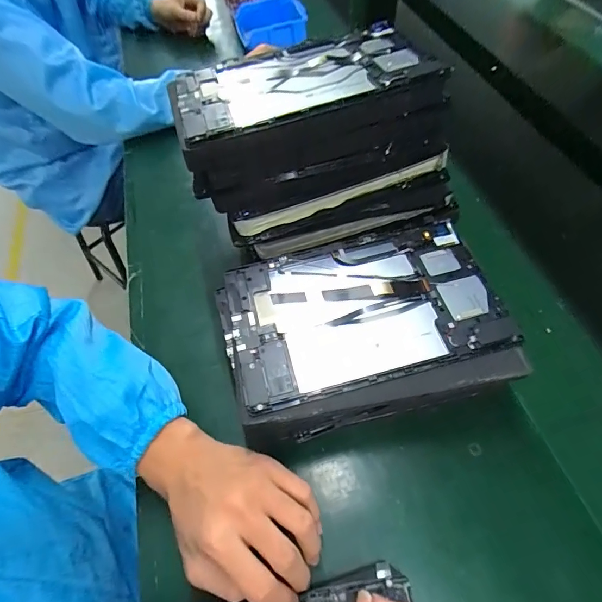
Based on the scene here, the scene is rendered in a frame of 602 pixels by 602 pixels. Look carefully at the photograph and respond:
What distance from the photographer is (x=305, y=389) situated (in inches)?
12.83

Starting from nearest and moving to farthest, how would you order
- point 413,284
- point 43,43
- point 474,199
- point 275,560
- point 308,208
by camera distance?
point 275,560, point 413,284, point 308,208, point 474,199, point 43,43

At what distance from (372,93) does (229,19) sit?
87.1 centimetres

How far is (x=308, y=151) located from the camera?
14.58 inches

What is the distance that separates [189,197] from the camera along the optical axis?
643 mm

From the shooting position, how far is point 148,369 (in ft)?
1.226

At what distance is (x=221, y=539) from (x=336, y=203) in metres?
0.323

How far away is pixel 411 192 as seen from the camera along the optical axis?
44.5 centimetres

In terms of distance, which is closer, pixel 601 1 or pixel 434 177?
pixel 434 177

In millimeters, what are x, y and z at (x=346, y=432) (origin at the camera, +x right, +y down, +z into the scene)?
(46, 131, 396)

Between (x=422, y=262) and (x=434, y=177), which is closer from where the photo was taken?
(x=422, y=262)

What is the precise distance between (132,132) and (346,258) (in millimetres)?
521

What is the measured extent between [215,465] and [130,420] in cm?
8.2

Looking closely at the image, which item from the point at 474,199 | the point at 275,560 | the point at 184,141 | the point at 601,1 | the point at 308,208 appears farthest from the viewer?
the point at 601,1

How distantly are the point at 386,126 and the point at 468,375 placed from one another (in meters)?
0.239

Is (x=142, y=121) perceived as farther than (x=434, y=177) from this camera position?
Yes

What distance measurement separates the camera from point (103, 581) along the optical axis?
345 millimetres

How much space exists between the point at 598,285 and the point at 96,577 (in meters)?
0.713

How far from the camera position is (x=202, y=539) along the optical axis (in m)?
0.277

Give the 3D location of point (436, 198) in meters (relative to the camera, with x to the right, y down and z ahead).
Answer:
(0.158, -0.120, 0.462)

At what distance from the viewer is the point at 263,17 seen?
0.891 meters

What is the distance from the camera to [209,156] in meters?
0.344

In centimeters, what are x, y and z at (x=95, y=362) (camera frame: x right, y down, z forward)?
(-18.1, 5.4, 34.8)
